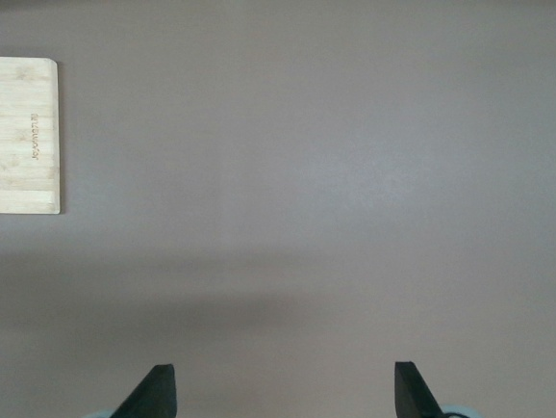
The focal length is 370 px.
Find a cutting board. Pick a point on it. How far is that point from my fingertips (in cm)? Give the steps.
Where the fingertips would meet: pixel (285, 368), depth ~ 16.4 cm
Cutting board: pixel (29, 136), depth ~ 57.3 cm
Ahead = object depth - fingertip depth = 57.3 - 16.4 = 40.9 cm
Right of the fingertips ~ -42.6 cm
Down from the fingertips ~ -21.0 cm
Total distance = sqrt(ahead**2 + right**2 + down**2) = sqrt(40.9**2 + (-42.6)**2 + (-21.0)**2) = 62.7 cm
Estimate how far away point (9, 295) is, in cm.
60.1
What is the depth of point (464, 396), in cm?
61.3
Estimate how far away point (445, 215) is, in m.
0.60
